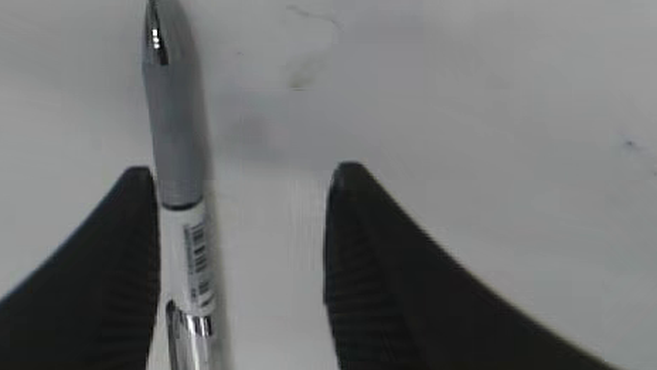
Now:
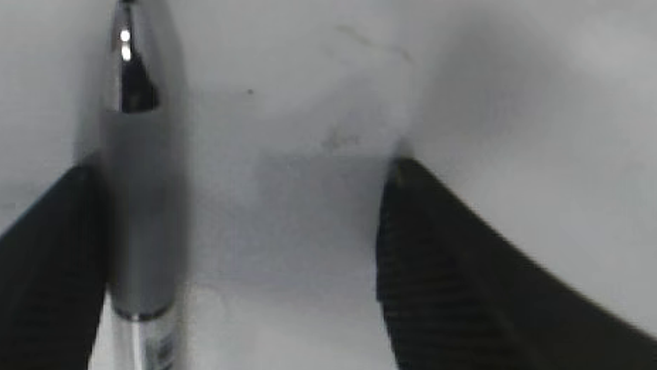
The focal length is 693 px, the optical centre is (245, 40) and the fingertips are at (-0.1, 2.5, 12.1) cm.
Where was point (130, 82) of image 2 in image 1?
[159, 54]
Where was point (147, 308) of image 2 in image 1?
[182, 201]
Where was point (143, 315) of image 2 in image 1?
[180, 206]
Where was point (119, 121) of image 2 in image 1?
[154, 70]
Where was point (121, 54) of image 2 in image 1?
[152, 44]
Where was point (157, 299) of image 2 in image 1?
[189, 196]
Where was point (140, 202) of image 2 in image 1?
[171, 123]
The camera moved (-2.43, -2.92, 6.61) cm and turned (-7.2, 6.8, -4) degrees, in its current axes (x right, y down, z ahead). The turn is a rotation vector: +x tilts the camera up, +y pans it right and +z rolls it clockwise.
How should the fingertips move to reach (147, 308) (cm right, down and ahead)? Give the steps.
Same point in image 1: (182, 201)
Lens distortion: small
Without the rotation = (182, 201) rotated by (7.2, -6.8, 4) degrees = (92, 106)
Shift in y = 106 − 308 = -202 px
Pixels from centre = 106 − 40 = 66 px
Depth = (focal length × move down − pixels from centre × move ahead) / shift = (693 × (-2.92) − 66 × 6.61) / (-202) = (-2023.56 − 436.26) / (-202) = -2459.82 / (-202) = 12.2 cm
Right of the camera = (x − centre x) × depth / focal length = (147 − 245) × 12.2 / 693 = -1.7 cm
Down from the camera = (y − centre y) × depth / focal length = (308 − 40) × 12.2 / 693 = 4.7 cm
From the fingertips = (right, down, depth) − fingertips = (-1.7, 4.7, 12.2) − (-0.1, 2.5, 12.1) = (-1.6, 2.2, 0.1) cm
If I closed now, would that point be between the fingertips? no
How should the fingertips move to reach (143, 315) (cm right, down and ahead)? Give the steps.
Same point in image 1: (180, 206)
Lens distortion: small
Without the rotation = (180, 206) rotated by (7.2, -6.8, 4) degrees = (90, 111)
Shift in y = 111 − 315 = -204 px
Pixels from centre = 111 − 40 = 71 px
Depth = (focal length × move down − pixels from centre × move ahead) / shift = (693 × (-2.92) − 71 × 6.61) / (-204) = (-2023.56 − 469.31) / (-204) = -2492.87 / (-204) = 12.2 cm
Right of the camera = (x − centre x) × depth / focal length = (143 − 245) × 12.2 / 693 = -1.8 cm
Down from the camera = (y − centre y) × depth / focal length = (315 − 40) × 12.2 / 693 = 4.8 cm
From the fingertips = (right, down, depth) − fingertips = (-1.8, 4.8, 12.2) − (-0.1, 2.5, 12.1) = (-1.7, 2.3, 0.1) cm
If I closed now, would that point be between the fingertips? no
